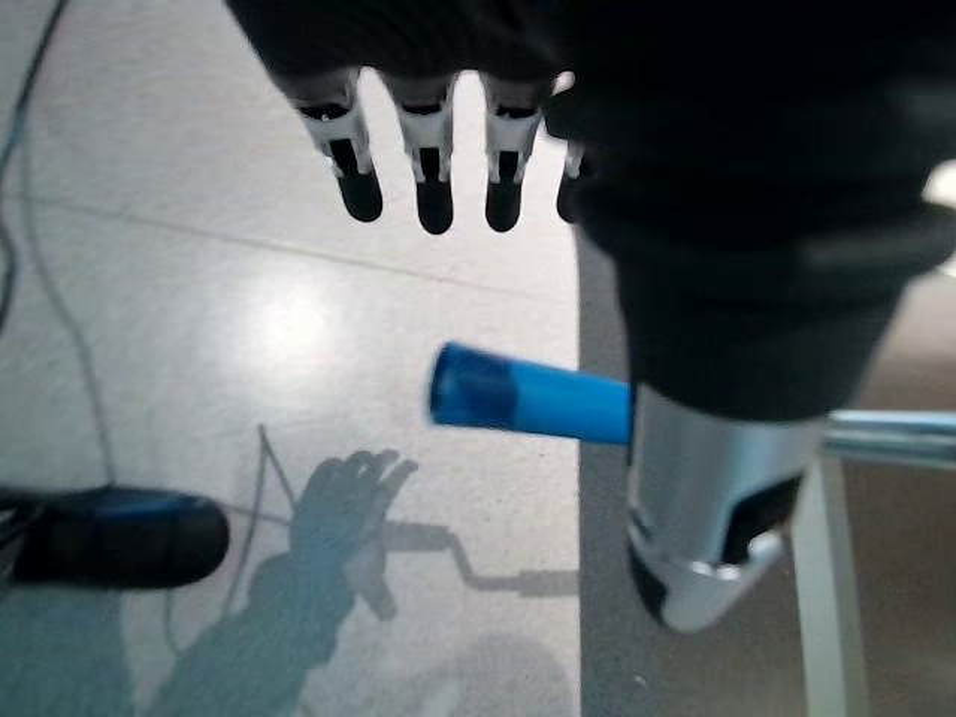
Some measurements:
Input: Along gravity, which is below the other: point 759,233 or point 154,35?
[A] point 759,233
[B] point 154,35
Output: B
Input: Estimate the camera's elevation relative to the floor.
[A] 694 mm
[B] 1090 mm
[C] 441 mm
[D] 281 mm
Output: C
